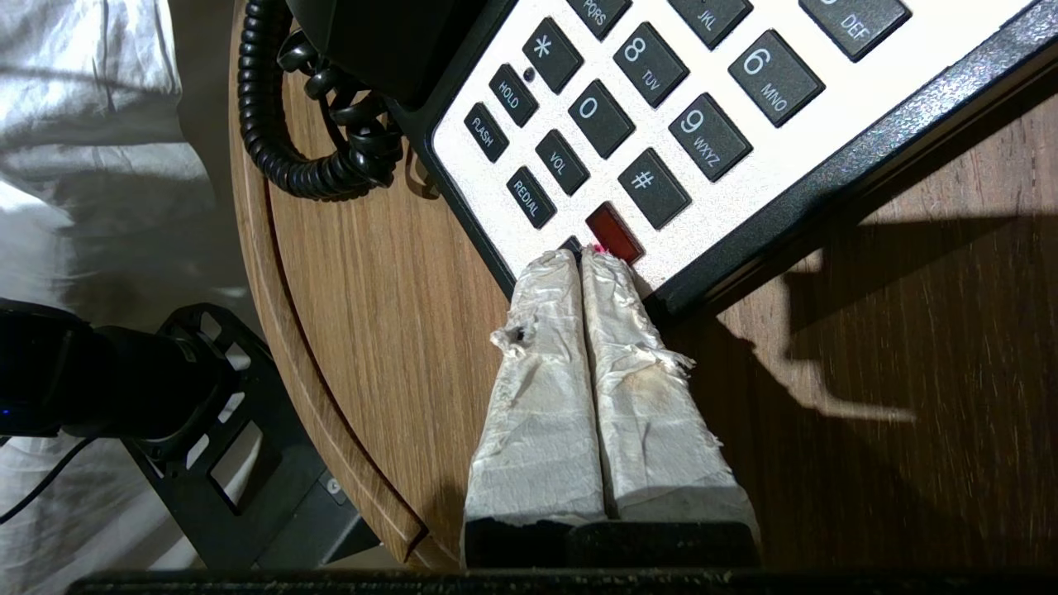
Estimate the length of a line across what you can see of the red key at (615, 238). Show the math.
Real span ≈ 1.5 cm
Edges: (595, 210), (633, 263)
Span in the image = √((633 - 595)² + (263 - 210)²) = 65 px
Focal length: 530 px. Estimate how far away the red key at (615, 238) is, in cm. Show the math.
Distance = focal length × real span / span in the image = 530 × 1.5 / 65 = 12.2 cm
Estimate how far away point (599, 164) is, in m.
0.122
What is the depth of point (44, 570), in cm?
61.5
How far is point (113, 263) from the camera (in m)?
0.474
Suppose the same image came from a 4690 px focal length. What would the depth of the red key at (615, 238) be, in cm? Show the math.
Distance = focal length × real span / span in the image = 4690 × 1.5 / 65 = 108.2 cm
